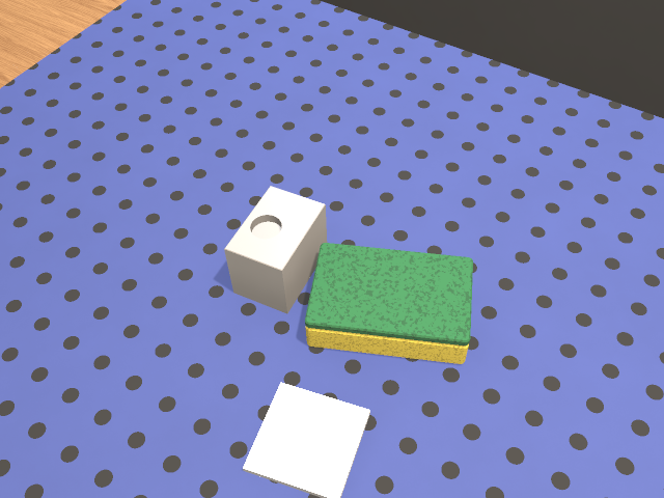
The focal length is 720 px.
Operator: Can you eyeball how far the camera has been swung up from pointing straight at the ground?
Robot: 39°
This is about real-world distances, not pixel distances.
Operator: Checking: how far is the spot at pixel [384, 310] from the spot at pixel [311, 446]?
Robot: 9.7 cm
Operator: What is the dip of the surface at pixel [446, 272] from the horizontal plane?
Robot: 0°
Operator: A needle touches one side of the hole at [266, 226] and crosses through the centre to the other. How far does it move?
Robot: 2.2 cm
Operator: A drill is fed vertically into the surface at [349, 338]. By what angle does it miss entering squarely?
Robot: 88°
